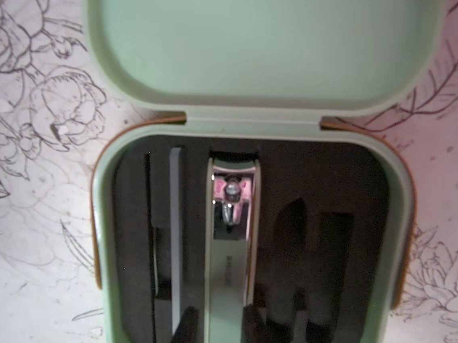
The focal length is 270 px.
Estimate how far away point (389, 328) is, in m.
0.12
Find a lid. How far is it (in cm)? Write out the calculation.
Pixel: (278, 22)
Edge pixels: (85, 26), (438, 26)
Size in pixels = 438 − 85 = 353 px
Real size ≈ 11.1 cm
Distance = focal length × real size ÷ size in pixels = 270 × 11.1 ÷ 353 = 8.5 cm
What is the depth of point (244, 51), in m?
0.09
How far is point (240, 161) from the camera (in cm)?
9.3
